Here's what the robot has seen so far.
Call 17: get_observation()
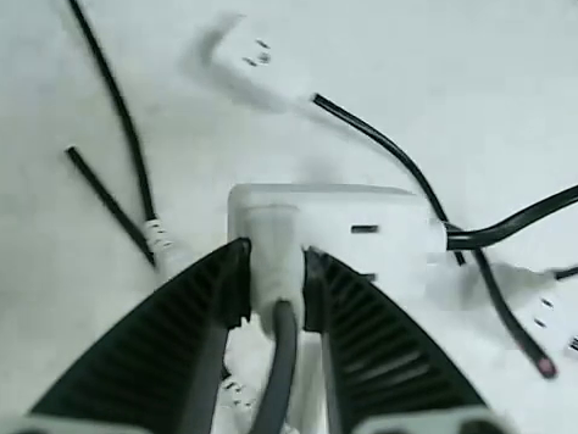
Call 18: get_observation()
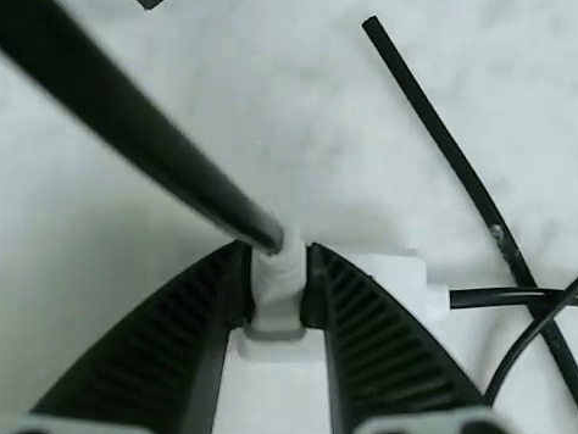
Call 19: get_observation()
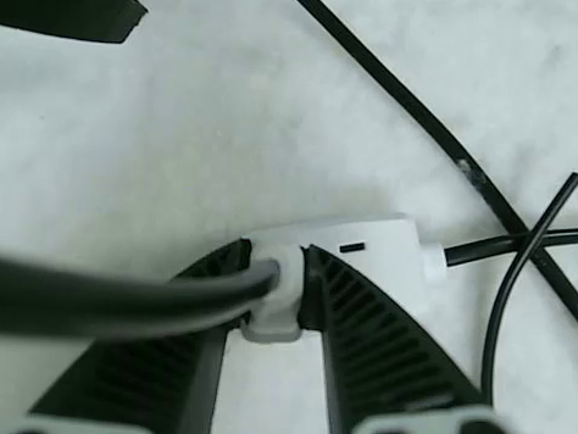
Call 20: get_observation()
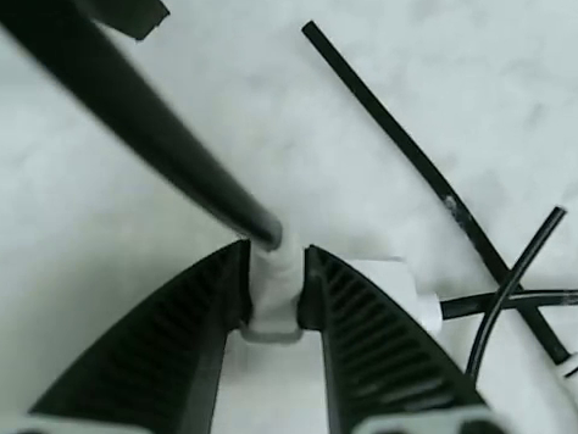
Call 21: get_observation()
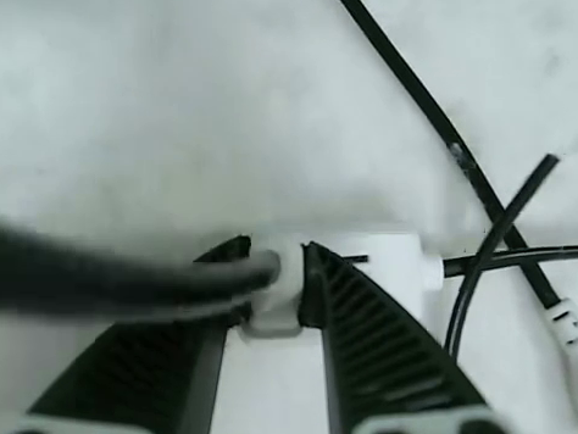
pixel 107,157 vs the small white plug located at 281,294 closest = small white plug located at 281,294
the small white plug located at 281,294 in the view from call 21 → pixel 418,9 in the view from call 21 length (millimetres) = 104
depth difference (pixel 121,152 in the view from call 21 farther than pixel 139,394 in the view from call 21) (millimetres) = 70
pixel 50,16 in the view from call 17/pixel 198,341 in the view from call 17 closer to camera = pixel 198,341 in the view from call 17
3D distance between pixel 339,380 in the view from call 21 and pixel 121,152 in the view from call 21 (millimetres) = 98
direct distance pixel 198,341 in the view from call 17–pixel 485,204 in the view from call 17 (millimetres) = 261
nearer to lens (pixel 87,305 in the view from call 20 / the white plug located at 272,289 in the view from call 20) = white plug located at 272,289 in the view from call 20
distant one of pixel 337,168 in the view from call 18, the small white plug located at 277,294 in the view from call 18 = pixel 337,168 in the view from call 18
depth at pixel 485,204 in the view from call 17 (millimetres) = 324
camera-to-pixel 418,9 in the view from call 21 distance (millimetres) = 172
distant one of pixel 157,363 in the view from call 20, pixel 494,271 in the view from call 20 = pixel 494,271 in the view from call 20
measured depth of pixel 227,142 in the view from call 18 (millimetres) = 154
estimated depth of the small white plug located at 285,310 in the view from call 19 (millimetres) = 128
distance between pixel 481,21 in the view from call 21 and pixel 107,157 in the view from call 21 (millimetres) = 123
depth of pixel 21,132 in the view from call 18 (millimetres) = 150
